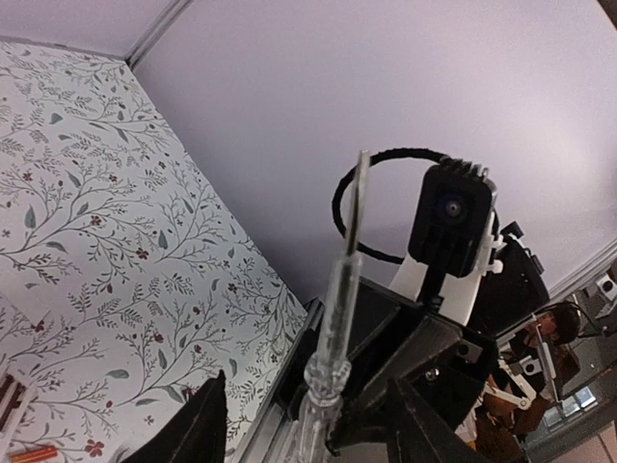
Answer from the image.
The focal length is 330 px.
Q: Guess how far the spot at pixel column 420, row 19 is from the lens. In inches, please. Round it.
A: 20 inches
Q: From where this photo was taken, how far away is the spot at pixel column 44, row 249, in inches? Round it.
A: 11 inches
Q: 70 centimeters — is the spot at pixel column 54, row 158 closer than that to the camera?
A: Yep
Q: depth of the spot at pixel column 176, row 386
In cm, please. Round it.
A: 32 centimeters
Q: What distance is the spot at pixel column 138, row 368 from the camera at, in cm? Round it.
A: 29 centimeters
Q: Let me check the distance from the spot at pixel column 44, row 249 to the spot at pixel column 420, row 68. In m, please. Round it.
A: 0.65 meters
